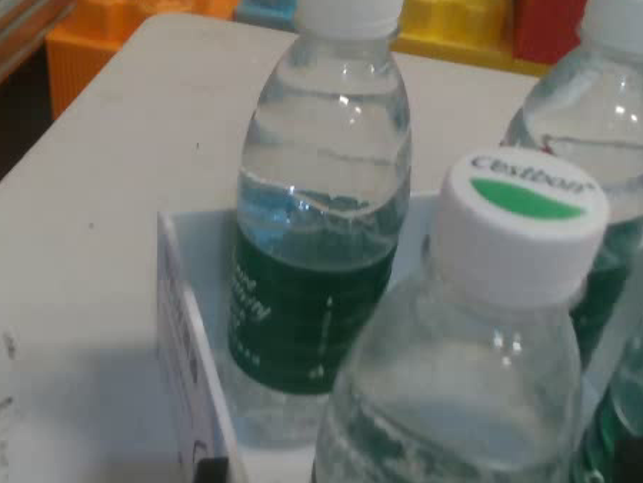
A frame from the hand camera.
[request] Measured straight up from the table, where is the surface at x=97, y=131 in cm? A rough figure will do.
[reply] Its height is 0 cm.
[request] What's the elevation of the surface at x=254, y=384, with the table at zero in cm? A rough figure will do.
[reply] Its height is 3 cm.
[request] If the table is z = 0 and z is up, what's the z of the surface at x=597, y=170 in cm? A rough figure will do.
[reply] It's 13 cm up.
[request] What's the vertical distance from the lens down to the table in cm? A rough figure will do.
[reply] It's 27 cm up.
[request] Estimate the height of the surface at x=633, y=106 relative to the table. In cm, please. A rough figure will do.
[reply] Its height is 15 cm.
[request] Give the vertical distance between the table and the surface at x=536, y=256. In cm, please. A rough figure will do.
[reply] Its height is 18 cm.
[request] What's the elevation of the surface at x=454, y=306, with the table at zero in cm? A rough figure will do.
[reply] It's 16 cm up.
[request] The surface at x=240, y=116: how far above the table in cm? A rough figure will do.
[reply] It's 0 cm up.
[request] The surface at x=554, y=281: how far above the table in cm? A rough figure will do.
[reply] Its height is 18 cm.
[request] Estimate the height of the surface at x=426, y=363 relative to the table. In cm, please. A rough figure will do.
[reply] It's 15 cm up.
